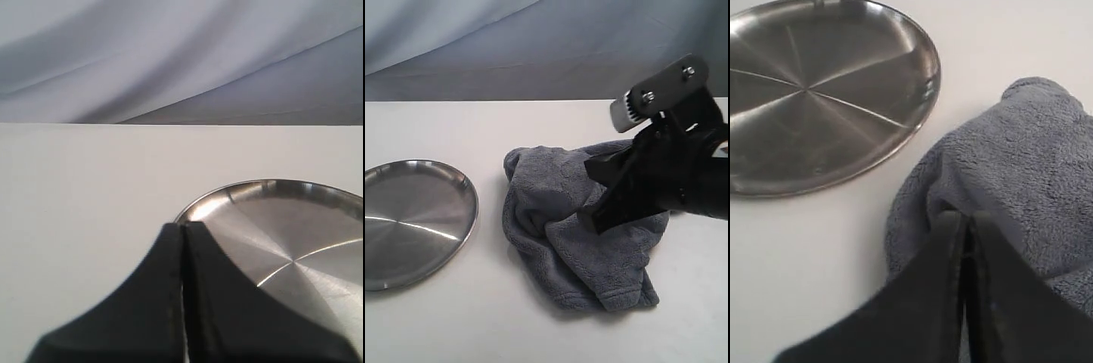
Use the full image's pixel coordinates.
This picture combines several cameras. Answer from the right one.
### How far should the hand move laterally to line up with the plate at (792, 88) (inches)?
6.4 in to the left.

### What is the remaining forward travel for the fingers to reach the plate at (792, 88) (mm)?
About 345 mm.

